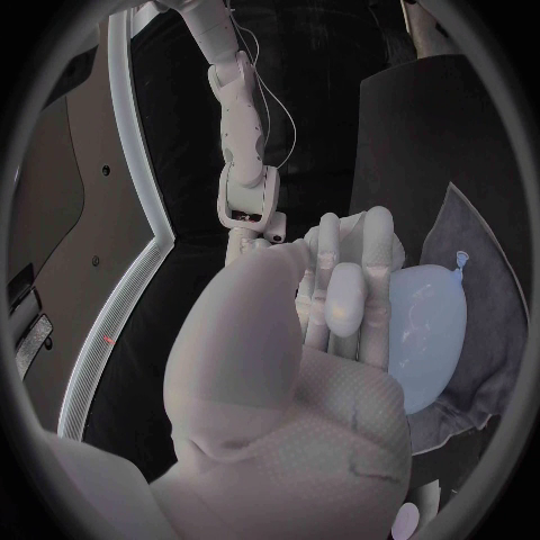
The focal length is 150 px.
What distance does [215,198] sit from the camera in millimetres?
1197
